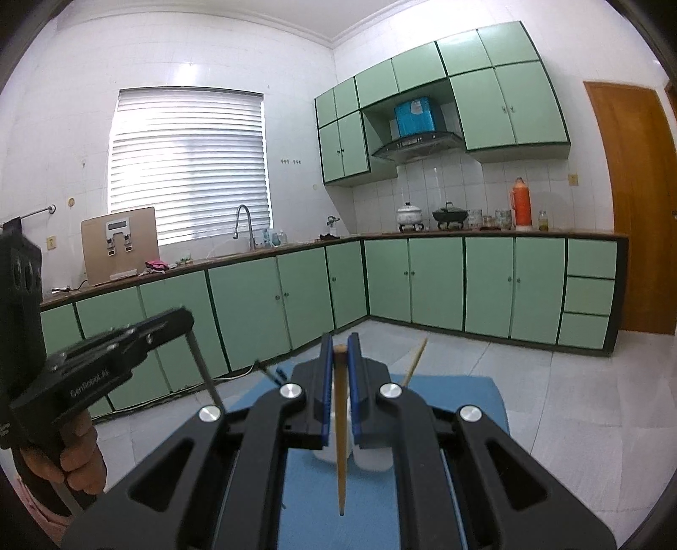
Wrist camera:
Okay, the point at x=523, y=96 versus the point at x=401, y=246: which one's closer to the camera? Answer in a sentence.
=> Checking the point at x=523, y=96 against the point at x=401, y=246, the one with less depth is the point at x=523, y=96.
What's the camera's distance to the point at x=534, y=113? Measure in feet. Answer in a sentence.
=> Measured from the camera, the point at x=534, y=113 is 3.5 feet away.
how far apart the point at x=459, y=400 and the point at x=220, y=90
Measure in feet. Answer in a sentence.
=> The distance of the point at x=459, y=400 from the point at x=220, y=90 is about 8.8 feet.
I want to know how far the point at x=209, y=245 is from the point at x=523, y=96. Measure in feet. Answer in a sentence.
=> Between the point at x=209, y=245 and the point at x=523, y=96, the distance is 8.4 feet.
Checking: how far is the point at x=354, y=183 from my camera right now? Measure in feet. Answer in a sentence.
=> The point at x=354, y=183 lies at roughly 8.9 feet from the camera.
